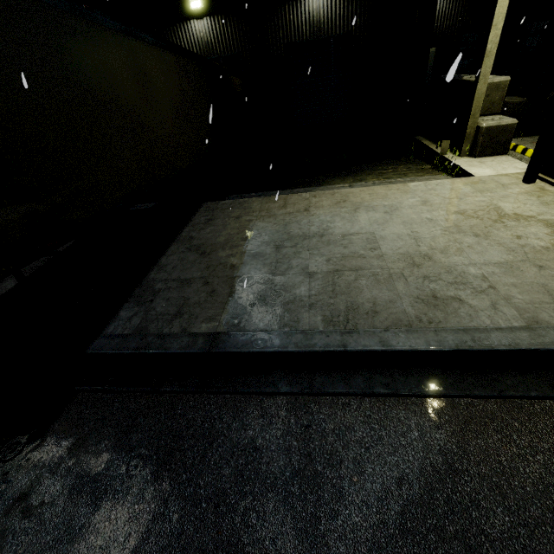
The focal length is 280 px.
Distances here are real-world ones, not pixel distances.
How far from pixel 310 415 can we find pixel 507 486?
1.69 metres

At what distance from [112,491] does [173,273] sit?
10.6 ft

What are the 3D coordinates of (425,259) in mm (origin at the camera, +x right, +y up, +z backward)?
(2380, 285, -4441)

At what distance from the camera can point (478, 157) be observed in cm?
867

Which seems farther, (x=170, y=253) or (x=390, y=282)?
(x=170, y=253)

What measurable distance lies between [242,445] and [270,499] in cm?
53

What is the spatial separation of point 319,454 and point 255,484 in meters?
0.64

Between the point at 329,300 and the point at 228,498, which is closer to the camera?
the point at 228,498

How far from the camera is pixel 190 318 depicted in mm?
4027

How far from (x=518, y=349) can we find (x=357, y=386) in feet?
5.67

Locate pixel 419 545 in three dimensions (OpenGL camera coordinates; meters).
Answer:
(1.06, -2.00, -2.06)

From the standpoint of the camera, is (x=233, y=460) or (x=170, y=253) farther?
(x=170, y=253)

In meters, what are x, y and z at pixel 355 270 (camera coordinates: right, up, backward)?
(1.26, 0.10, -4.45)

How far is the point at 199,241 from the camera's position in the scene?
600 centimetres

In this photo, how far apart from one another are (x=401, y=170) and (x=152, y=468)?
36.5 ft

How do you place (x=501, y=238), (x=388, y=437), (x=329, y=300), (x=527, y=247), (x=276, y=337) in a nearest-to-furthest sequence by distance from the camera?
(x=388, y=437), (x=276, y=337), (x=329, y=300), (x=527, y=247), (x=501, y=238)

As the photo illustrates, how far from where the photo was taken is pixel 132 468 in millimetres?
2750

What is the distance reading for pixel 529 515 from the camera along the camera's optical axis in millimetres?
2115

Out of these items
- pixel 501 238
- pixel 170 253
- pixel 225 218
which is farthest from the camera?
pixel 225 218

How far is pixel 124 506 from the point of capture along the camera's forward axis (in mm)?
2502

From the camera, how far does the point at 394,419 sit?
280 centimetres

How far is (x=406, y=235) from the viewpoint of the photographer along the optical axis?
5109mm

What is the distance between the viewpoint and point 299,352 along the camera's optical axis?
10.8 ft
